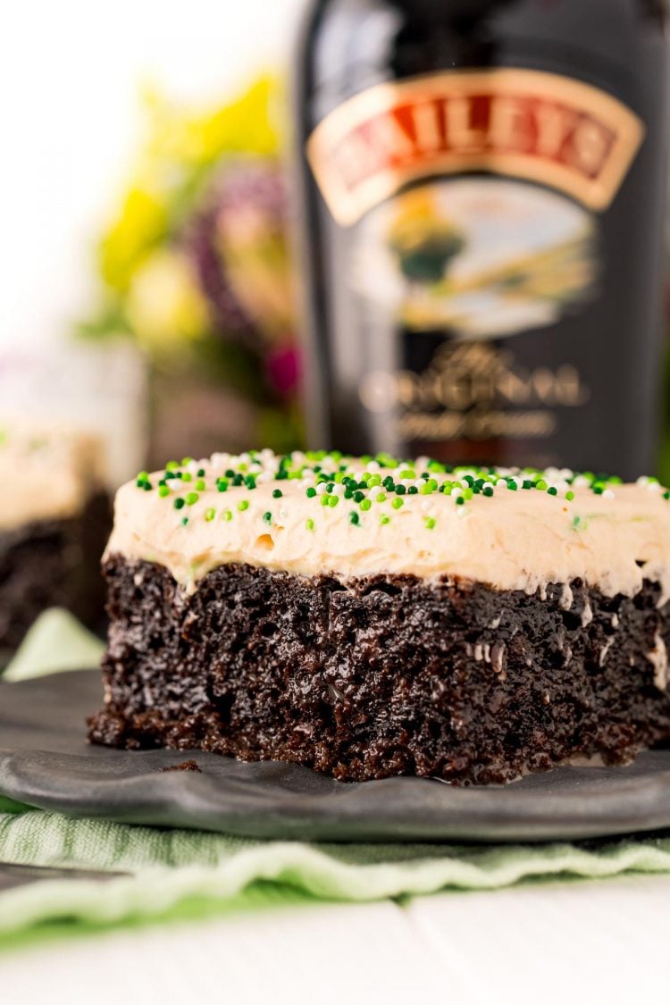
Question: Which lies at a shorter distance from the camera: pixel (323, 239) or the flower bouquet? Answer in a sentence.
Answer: Between pixel (323, 239) and the flower bouquet, the lens is nearest to pixel (323, 239).

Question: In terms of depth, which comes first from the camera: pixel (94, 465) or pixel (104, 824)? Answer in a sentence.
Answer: In the depth comparison of pixel (94, 465) and pixel (104, 824), the closer one is pixel (104, 824).

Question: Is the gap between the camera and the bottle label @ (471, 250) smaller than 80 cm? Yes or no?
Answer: yes

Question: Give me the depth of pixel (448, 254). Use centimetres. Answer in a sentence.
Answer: The estimated depth of pixel (448, 254) from the camera is 51.1 cm.

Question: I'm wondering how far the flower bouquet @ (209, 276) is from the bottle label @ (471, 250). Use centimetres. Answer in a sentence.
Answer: From the bottle label @ (471, 250) to the flower bouquet @ (209, 276) it is 12.5 cm.

